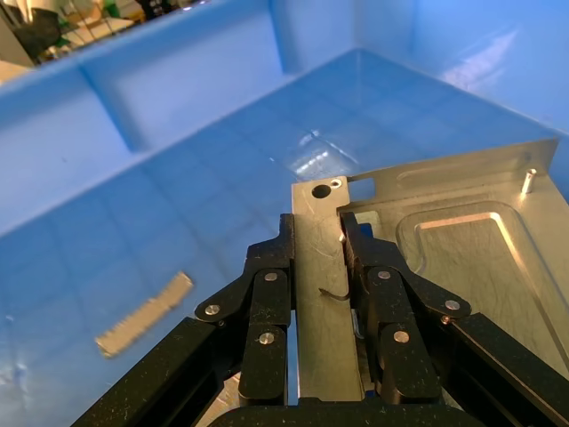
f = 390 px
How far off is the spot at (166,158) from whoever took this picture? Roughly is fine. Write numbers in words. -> Two hundred forty-four millimetres.
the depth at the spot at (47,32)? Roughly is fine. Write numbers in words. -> One thousand six hundred seventy-two millimetres.
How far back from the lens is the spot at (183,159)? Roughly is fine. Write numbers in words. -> Two hundred forty-two millimetres.
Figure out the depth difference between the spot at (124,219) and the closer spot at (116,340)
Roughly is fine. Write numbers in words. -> Forty-nine millimetres.
